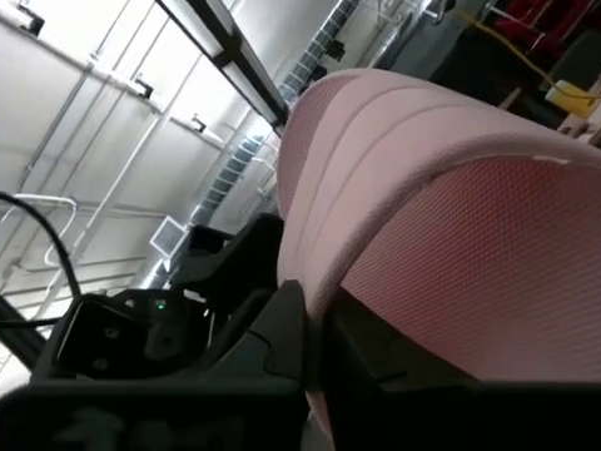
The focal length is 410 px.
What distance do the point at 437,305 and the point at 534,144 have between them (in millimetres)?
76

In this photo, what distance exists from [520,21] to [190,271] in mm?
5226

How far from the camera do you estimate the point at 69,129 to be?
2.463 m

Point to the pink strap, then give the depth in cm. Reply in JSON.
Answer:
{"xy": [467, 188], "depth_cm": 13.2}

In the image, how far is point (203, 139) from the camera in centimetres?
379.8

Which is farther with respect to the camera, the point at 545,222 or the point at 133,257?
the point at 133,257

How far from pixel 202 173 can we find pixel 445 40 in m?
3.264

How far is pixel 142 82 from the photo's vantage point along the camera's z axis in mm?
2763

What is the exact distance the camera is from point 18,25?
1.781 meters

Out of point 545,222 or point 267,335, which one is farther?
point 545,222

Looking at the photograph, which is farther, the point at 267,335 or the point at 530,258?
the point at 530,258

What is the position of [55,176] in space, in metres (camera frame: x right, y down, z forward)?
(-1.642, -0.332, 2.580)

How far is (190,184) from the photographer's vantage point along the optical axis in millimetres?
4129

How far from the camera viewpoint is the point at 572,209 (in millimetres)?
121

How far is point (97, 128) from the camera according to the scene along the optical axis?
8.700 ft

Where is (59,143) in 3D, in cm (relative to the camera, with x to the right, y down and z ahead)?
(-154.0, -52.4, 246.0)

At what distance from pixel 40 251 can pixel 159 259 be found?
136.5 centimetres

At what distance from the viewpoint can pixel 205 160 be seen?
4076mm
